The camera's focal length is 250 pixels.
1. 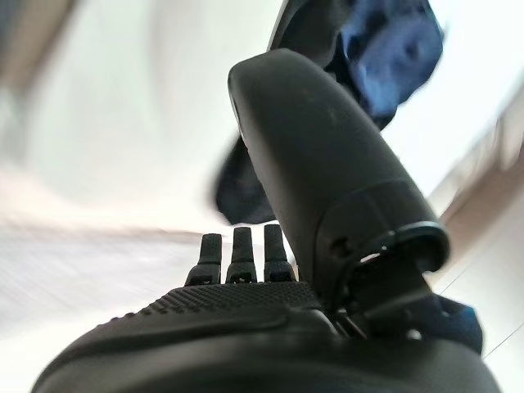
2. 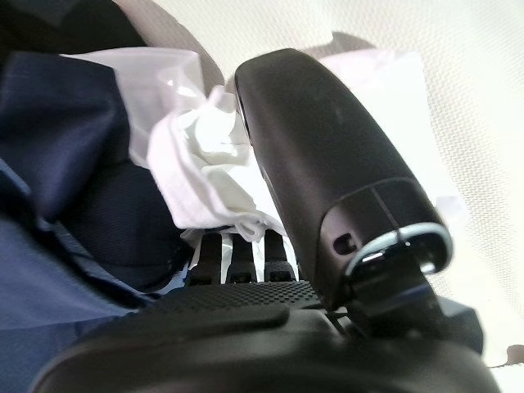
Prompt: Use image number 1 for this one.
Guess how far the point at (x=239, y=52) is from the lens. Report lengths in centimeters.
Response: approximately 28.2cm

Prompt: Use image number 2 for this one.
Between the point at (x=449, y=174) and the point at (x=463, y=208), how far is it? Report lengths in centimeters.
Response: approximately 4.0cm

